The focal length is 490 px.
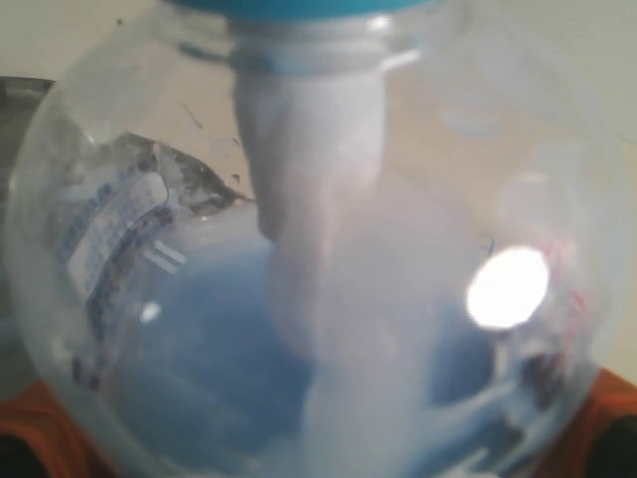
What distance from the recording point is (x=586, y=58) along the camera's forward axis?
0.414 metres

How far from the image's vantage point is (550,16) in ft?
1.332

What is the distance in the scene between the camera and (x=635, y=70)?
15.90 inches

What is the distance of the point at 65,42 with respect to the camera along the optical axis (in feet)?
1.189

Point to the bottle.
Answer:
(318,299)
